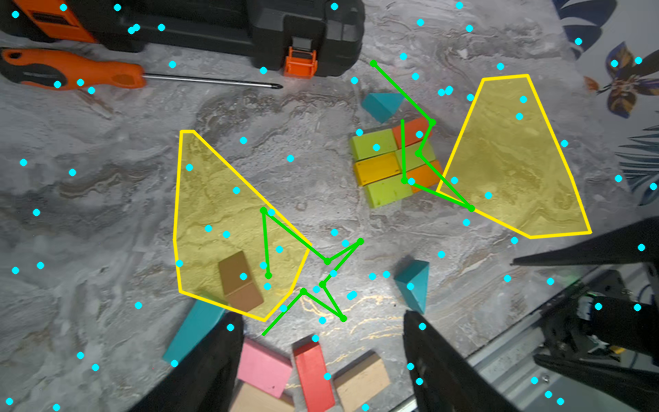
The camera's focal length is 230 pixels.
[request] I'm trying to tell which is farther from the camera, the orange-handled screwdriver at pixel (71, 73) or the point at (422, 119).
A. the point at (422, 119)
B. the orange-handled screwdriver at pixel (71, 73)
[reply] A
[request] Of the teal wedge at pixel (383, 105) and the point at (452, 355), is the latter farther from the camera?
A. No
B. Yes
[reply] A
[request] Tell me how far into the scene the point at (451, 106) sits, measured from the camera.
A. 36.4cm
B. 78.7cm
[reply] A
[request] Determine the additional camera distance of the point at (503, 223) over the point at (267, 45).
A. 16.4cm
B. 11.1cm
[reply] B
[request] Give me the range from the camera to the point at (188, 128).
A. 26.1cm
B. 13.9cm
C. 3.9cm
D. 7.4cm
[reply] A
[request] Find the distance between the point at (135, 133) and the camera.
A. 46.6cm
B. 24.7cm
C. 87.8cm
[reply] B
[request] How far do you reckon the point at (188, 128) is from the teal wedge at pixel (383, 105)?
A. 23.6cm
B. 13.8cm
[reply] A
